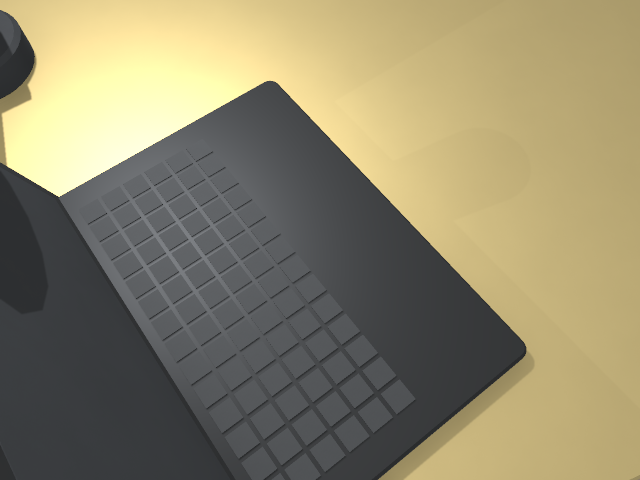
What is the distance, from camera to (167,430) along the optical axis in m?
0.317

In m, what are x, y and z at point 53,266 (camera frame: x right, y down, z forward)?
(-0.158, 0.016, 0.343)

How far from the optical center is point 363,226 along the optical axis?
0.432m

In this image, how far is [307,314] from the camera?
0.399 meters

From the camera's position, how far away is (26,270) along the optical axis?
30.8 cm

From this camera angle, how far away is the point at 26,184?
40.5 cm

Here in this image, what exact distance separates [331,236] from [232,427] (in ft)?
0.495

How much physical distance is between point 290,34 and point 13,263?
1.130ft

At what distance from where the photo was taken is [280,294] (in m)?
0.407

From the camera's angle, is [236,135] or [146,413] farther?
[236,135]

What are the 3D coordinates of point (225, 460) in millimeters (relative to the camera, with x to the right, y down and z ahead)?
(-58, 136, 356)

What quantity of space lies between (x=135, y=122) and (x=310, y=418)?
0.294 meters

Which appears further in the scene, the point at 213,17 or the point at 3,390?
the point at 213,17

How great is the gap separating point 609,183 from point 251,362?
12.34 inches

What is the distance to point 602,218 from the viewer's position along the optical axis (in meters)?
0.445

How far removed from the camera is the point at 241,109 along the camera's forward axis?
1.596ft

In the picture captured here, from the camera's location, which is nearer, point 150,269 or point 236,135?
point 150,269
